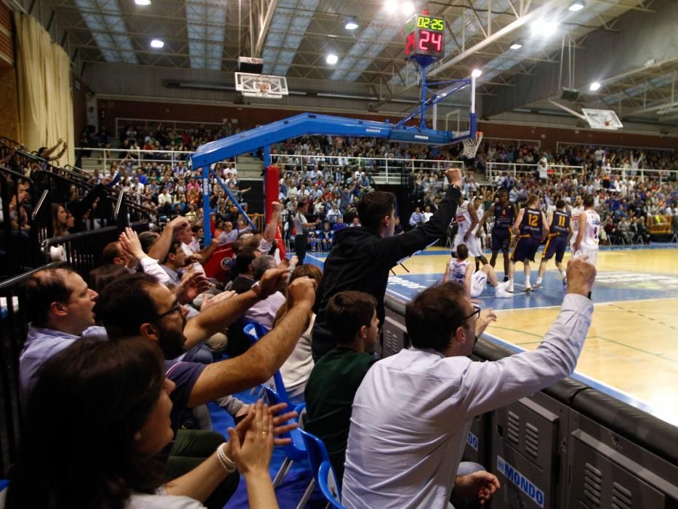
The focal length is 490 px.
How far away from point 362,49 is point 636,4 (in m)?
10.5

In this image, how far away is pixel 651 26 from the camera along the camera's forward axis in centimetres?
1641

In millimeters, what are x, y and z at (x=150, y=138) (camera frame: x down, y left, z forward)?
(-5385, 8745, 22915)

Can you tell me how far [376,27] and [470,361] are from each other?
65.3 ft

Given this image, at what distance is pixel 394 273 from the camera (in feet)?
38.5

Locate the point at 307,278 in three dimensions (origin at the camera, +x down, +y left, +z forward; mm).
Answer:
(100, 128, 2014)

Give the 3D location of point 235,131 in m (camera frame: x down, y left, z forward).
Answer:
(-6.30, 5.35, 25.37)

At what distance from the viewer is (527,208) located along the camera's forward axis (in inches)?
369

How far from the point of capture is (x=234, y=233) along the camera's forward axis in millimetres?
10111

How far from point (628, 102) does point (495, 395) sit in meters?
31.3

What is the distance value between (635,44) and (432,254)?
1021 cm

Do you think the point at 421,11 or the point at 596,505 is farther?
the point at 421,11

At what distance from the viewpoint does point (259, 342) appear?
1673 mm

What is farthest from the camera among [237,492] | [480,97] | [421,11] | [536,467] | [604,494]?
[480,97]

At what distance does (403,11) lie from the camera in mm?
17506

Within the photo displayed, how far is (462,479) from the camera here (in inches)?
80.9

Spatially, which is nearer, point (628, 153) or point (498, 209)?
point (498, 209)

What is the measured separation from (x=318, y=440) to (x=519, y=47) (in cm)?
2207

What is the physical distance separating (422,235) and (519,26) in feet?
43.6

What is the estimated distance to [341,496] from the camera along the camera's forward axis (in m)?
1.97

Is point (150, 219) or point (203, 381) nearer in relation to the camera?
point (203, 381)

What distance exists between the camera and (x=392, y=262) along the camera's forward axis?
2.78m

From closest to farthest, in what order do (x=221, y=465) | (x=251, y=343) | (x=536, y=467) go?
(x=221, y=465) < (x=536, y=467) < (x=251, y=343)
